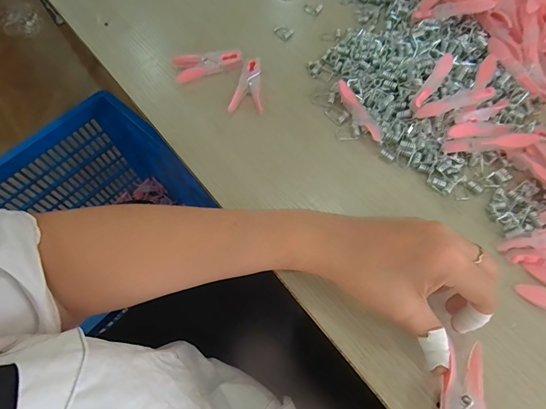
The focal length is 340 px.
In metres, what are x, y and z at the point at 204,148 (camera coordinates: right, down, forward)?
(-0.069, -0.056, 0.343)

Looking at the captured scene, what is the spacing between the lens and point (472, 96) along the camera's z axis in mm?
321

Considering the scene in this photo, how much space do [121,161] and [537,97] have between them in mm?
996

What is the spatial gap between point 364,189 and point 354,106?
86 millimetres

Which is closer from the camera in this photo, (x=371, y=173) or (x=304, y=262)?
(x=304, y=262)

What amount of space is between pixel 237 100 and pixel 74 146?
0.700 meters

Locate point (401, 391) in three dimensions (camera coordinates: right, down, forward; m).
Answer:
(0.092, 0.134, 0.246)

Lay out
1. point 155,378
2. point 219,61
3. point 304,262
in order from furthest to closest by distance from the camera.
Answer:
point 219,61 → point 304,262 → point 155,378

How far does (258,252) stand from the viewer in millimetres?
240

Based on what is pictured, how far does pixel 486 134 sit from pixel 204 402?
33.1 centimetres

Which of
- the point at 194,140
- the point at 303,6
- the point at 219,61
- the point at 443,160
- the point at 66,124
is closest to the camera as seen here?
the point at 443,160

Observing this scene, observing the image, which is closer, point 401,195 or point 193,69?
point 401,195

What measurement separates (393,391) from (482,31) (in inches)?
14.55

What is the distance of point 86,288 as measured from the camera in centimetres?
23.7

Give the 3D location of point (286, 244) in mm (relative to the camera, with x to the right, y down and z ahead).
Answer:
(9, 28, 238)

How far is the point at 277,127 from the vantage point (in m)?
0.350

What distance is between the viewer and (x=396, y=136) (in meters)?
0.331

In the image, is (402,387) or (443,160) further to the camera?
(443,160)

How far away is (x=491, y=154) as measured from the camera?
0.322 meters

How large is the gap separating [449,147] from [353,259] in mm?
169

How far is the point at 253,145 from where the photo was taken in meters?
0.343

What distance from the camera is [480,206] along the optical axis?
30.5 centimetres

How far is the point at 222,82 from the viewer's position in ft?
1.255
